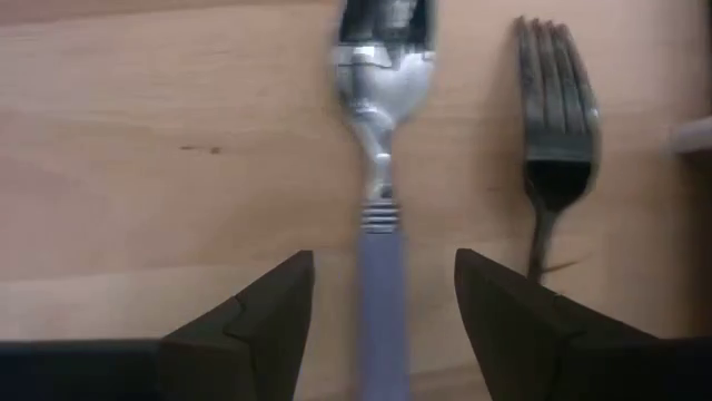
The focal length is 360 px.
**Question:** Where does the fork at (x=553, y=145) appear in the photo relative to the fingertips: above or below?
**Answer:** above

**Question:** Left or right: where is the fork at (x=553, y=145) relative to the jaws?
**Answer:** right

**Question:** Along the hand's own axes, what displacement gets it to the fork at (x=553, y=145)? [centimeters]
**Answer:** right by 4.8 cm, then up by 3.4 cm, then forward by 0.9 cm

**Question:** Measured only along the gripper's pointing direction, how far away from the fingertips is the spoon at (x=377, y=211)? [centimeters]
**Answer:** 0.7 cm

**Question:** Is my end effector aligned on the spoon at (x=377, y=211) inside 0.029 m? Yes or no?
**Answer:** yes

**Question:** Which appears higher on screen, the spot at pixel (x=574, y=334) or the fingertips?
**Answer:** the fingertips

